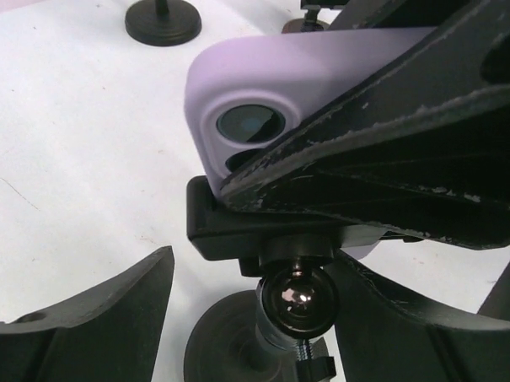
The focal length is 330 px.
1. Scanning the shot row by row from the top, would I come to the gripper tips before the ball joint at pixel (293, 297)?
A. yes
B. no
A.
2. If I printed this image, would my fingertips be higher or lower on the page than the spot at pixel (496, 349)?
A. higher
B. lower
A.
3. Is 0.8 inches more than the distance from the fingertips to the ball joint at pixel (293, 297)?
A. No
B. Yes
A.
